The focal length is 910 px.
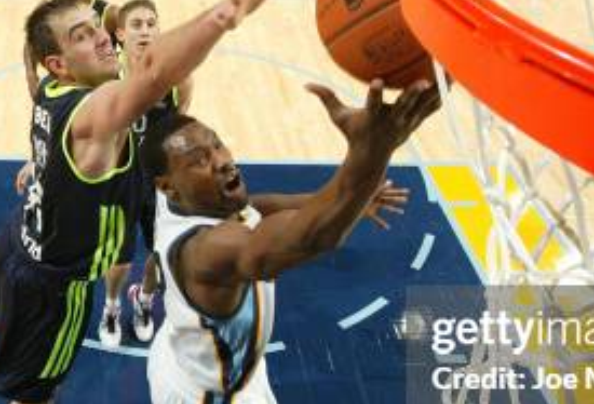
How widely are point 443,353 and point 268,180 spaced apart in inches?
59.9

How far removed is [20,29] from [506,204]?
519 cm

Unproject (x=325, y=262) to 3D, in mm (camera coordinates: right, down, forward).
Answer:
(136, 296, 4444)

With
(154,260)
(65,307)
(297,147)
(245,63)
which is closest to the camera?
(65,307)

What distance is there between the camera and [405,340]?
400cm

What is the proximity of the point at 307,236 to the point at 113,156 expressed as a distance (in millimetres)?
848

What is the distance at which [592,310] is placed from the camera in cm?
341

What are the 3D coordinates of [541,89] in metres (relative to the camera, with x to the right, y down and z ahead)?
(0.43, -0.20, 1.61)

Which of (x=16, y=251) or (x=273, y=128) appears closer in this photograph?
(x=16, y=251)

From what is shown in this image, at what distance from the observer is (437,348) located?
4005mm

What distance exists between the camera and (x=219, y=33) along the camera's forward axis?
2.01 metres

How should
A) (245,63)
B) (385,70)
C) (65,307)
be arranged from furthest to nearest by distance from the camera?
(245,63)
(65,307)
(385,70)

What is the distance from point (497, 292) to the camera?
113 inches

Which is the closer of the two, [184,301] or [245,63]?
[184,301]

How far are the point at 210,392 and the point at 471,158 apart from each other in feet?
3.20

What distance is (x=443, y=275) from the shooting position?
4.38 meters

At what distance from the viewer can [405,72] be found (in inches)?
88.8

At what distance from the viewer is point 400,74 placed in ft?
7.42

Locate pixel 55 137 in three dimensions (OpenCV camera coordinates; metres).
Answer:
(-0.71, -0.19, 2.68)

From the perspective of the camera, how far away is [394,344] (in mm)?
3973

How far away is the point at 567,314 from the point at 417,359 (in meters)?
0.81

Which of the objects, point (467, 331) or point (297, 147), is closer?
point (467, 331)

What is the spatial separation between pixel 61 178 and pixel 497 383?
1.99 metres
